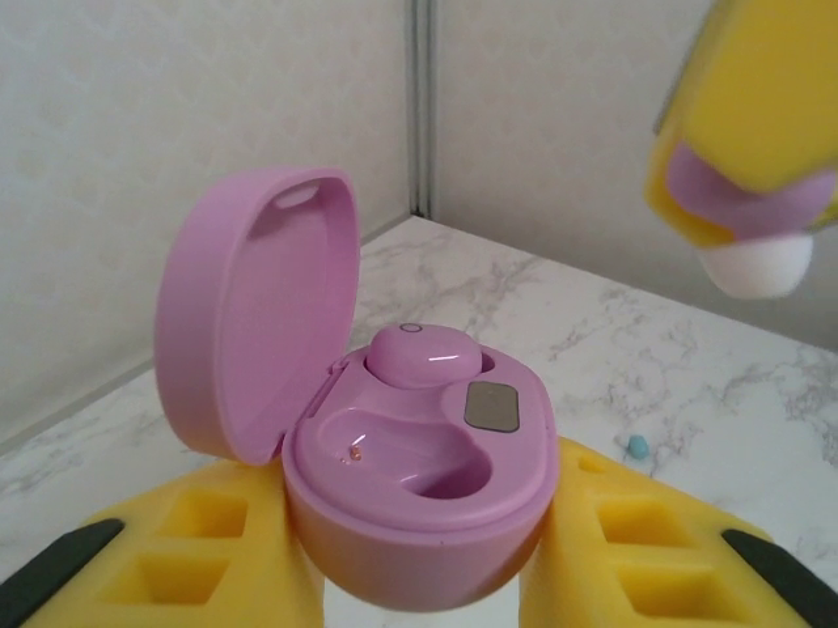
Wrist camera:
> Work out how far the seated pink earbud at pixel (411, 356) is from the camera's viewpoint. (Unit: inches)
Around 3.5 inches.
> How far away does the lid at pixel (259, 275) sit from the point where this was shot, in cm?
It's about 8.0 centimeters away.
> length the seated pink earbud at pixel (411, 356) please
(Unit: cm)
Around 2.1 centimeters, longest side.
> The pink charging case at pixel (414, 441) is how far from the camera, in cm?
Maybe 7.6 centimeters.
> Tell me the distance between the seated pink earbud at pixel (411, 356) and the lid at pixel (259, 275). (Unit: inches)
Around 1.1 inches.
